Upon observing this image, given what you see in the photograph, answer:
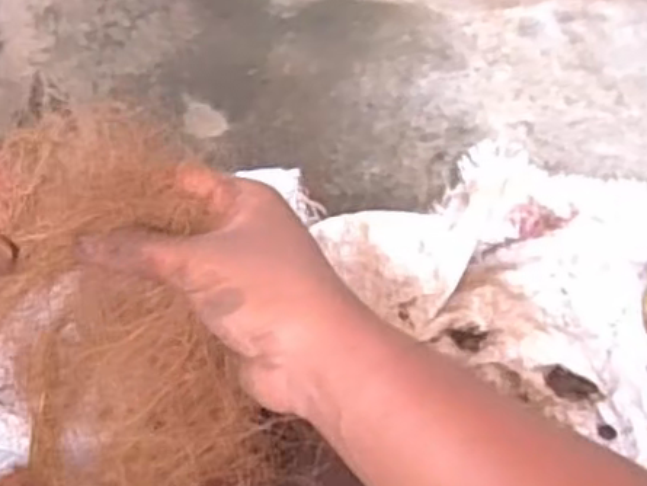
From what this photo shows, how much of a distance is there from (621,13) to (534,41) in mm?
140

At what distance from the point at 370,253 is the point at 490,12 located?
0.52 m

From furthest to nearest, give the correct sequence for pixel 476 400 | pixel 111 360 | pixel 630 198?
pixel 630 198
pixel 111 360
pixel 476 400

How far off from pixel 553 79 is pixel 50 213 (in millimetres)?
946

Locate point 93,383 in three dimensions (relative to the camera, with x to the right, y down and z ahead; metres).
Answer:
(-0.106, 0.065, 0.414)

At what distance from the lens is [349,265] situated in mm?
953

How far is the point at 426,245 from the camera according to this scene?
97.7cm

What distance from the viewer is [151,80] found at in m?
1.17

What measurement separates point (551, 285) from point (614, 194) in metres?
0.16

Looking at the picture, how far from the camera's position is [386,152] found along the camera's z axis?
3.773 ft

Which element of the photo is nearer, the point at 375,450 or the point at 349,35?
the point at 375,450

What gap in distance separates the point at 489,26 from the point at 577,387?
569 millimetres

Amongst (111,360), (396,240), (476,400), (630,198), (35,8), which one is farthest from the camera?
(35,8)

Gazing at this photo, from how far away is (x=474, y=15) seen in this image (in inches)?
52.09

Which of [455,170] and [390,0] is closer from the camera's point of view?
[455,170]

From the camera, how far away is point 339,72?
122.1cm

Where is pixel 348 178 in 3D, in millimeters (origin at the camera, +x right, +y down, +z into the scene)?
(26, -76, 1090)

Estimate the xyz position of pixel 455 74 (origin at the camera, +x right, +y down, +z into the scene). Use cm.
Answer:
(16.8, -21.9, 123.6)

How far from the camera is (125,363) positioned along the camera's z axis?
0.40m

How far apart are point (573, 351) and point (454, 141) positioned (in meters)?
0.32

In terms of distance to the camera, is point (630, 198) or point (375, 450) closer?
point (375, 450)

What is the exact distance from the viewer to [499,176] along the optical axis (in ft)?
3.52

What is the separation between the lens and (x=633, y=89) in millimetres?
1258
